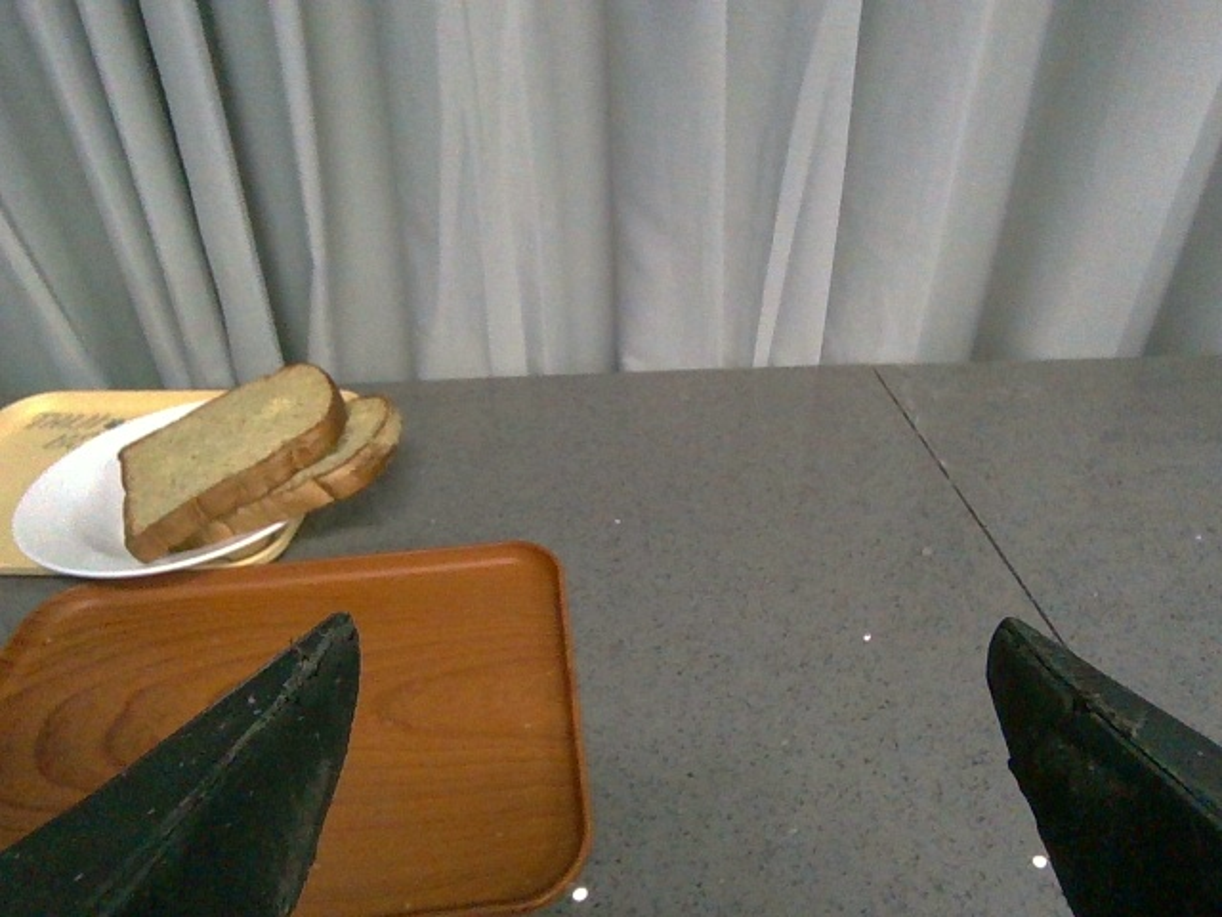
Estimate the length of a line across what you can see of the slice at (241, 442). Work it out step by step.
Real span ≈ 14.7 cm
Edge pixels: (124, 513), (335, 386)
Span in pixels = √((335 - 124)² + (513 - 386)²) = 246 px
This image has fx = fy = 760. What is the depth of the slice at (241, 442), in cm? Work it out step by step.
Distance = focal length × real span / span in pixels = 760 × 14.7 / 246 = 45.4 cm
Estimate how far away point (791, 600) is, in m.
0.446
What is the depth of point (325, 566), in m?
0.465
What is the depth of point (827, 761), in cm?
35.7
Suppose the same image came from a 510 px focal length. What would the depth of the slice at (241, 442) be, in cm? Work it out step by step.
Distance = focal length × real span / span in pixels = 510 × 14.7 / 246 = 30.5 cm
